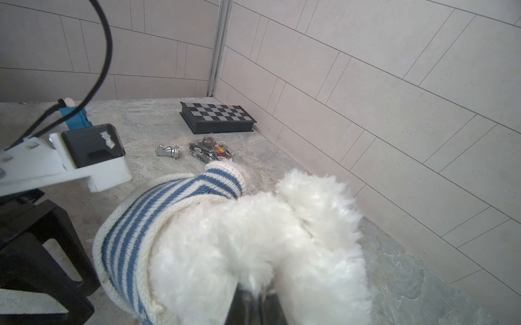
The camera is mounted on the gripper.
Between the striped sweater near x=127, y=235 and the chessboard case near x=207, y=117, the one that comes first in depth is the striped sweater.
